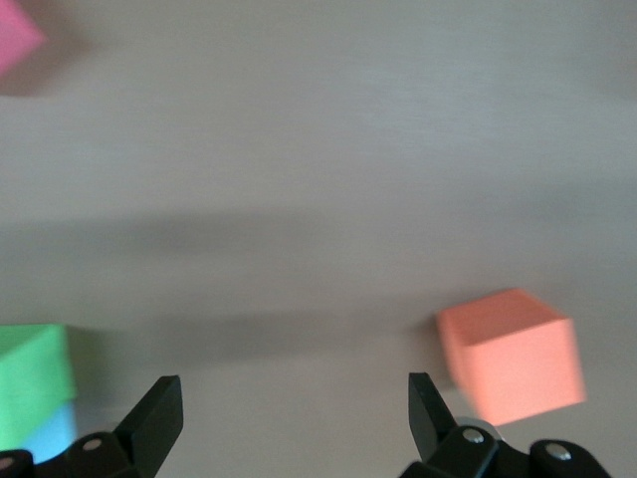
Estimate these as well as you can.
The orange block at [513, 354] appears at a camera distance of 23.9 cm.
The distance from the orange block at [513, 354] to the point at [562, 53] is 20.2 cm.
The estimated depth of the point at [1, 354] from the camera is 24.2 cm.
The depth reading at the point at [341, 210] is 27.4 cm.
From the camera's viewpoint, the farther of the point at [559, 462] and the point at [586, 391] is the point at [586, 391].
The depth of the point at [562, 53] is 25.7 cm.
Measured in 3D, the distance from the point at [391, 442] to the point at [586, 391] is 16.3 cm.
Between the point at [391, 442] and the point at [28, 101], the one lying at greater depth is the point at [391, 442].
